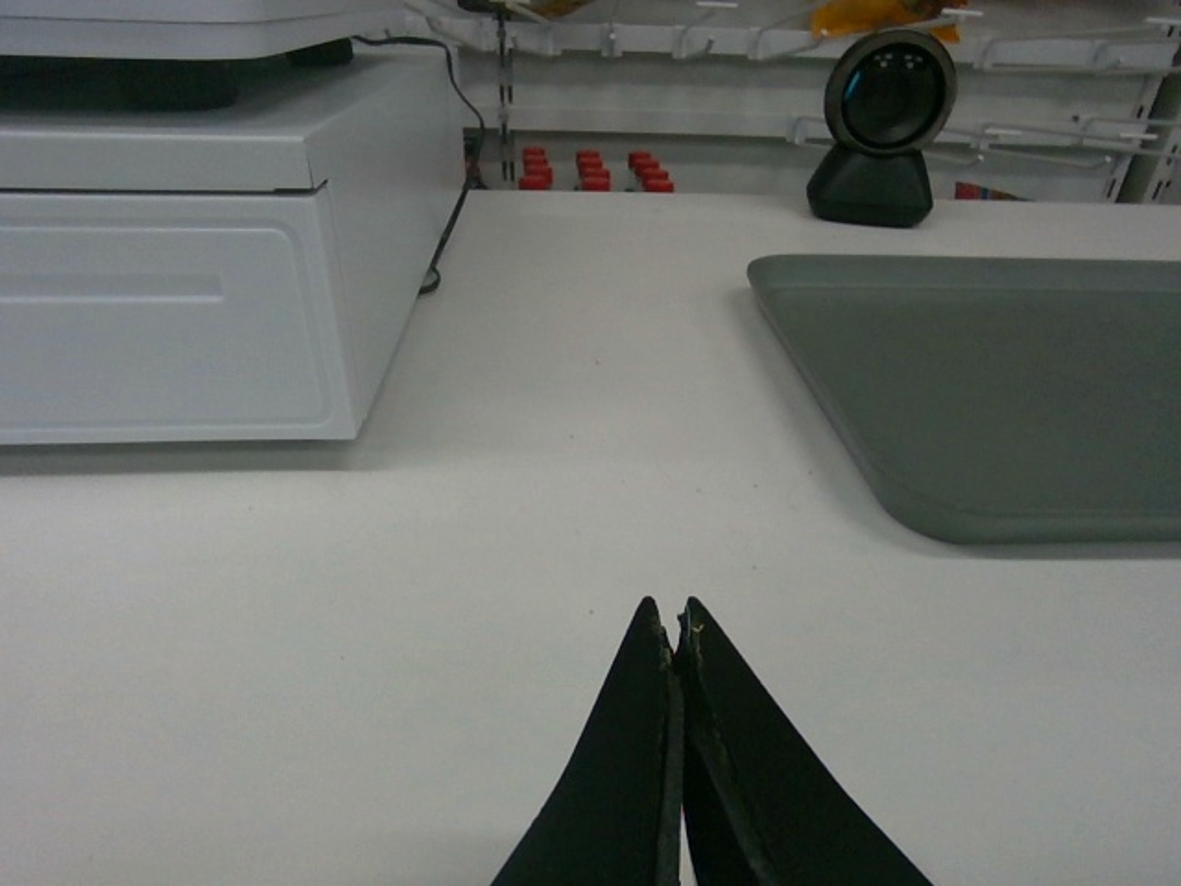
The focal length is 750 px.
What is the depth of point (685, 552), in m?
0.24
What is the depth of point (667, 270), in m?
0.49
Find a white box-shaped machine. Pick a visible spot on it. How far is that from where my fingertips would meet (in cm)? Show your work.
Where the fingertips would meet: at (669, 627), depth ≈ 10.0 cm
White box-shaped machine: at (211, 268), depth ≈ 23.1 cm
Forward = object depth − fingertip depth = 23.1 − 10.0 = 13.1 cm
Right of the fingertips ≈ -13.1 cm
Down from the fingertips ≈ -8.2 cm
Total distance = √(forward² + right² + down²) = √(13.1² + (-13.1)² + (-8.2)²) = 20.3 cm
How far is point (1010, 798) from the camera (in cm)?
16.9
